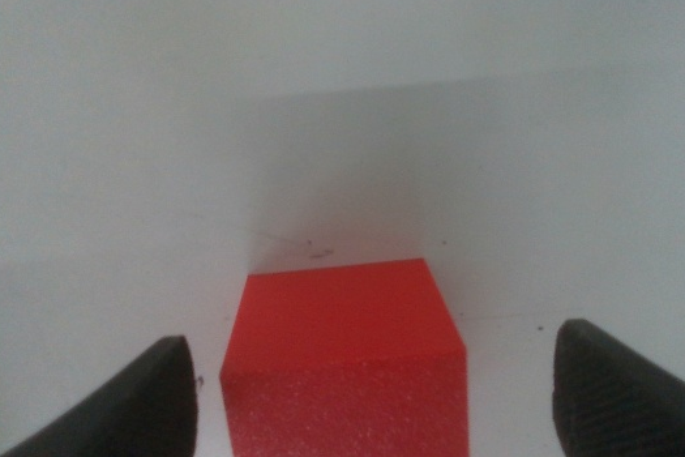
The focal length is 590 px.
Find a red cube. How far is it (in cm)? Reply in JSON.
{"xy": [345, 367], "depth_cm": 12.0}
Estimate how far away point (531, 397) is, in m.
0.180
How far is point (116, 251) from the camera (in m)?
0.156
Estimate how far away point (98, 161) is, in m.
0.150
